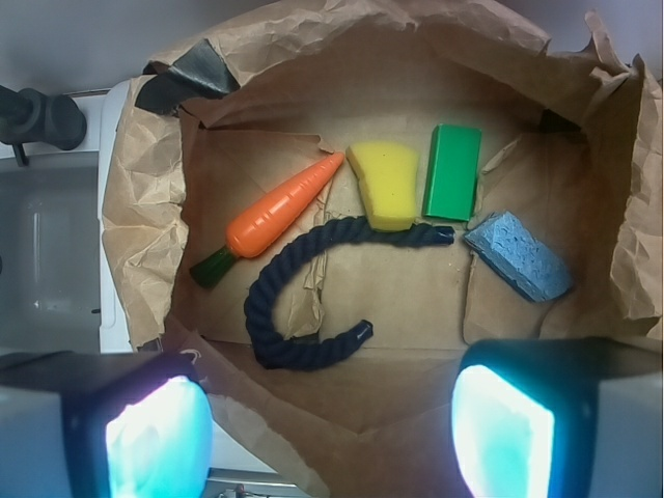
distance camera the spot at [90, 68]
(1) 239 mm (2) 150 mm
(1) 239 mm
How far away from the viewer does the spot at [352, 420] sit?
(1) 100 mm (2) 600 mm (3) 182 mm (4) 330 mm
(3) 182 mm
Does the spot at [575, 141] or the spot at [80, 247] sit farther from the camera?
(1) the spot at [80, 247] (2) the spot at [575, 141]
(1) the spot at [80, 247]
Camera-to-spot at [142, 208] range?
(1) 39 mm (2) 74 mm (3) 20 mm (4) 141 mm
(4) 141 mm
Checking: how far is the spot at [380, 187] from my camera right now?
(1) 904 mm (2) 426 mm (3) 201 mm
(3) 201 mm
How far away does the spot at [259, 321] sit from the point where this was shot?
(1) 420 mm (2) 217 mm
(2) 217 mm
